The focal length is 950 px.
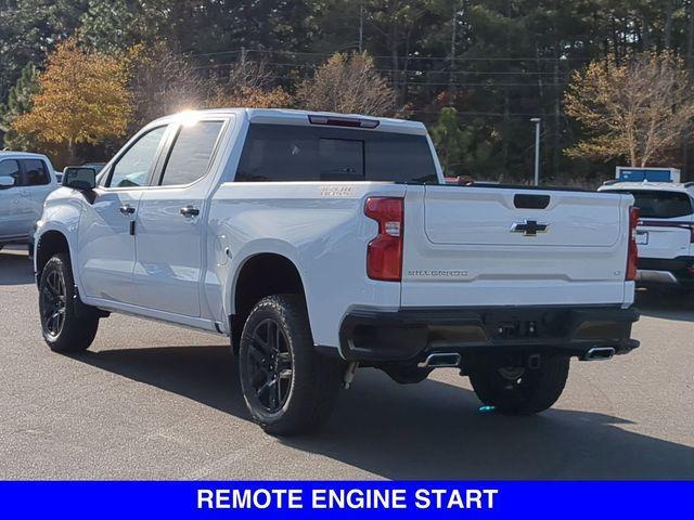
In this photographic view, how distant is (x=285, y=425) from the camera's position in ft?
19.3

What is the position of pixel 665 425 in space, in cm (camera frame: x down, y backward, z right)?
(117, -676, 226)

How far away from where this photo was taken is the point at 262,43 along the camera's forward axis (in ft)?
195

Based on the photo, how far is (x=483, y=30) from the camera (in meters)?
55.9

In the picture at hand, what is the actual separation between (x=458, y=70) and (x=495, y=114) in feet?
11.4

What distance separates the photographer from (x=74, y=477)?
521 centimetres

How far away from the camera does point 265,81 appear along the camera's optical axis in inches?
1898

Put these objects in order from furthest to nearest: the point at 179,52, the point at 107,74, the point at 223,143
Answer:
1. the point at 179,52
2. the point at 107,74
3. the point at 223,143

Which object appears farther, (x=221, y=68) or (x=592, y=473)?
(x=221, y=68)

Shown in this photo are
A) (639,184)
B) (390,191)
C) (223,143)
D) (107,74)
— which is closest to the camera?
(390,191)

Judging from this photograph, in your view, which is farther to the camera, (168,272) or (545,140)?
(545,140)

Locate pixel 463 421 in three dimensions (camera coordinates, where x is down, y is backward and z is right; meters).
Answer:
(1.15, -6.78, 0.83)

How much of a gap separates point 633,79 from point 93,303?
138 feet

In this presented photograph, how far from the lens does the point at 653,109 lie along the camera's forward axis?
45.3 meters

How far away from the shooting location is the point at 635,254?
20.1 ft

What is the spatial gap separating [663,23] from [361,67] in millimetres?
21916

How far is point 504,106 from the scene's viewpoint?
191 ft

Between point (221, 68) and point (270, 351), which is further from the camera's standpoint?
point (221, 68)

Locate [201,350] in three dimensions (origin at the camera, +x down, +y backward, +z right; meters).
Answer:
(0.87, -9.20, -1.41)

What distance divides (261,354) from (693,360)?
5261mm

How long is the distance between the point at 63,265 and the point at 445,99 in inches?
2052

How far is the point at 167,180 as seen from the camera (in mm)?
7258

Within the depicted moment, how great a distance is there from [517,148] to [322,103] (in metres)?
18.6
